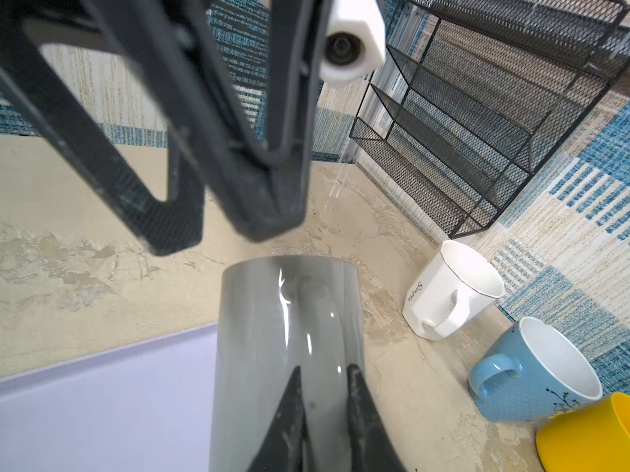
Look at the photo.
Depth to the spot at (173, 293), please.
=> Around 28.5 centimetres.
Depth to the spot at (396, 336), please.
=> Around 34.8 centimetres.
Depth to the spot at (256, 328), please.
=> Around 10.1 centimetres.
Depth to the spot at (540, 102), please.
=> Around 43.7 centimetres.
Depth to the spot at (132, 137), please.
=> Around 50.6 centimetres.
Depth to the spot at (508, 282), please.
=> Around 49.2 centimetres.
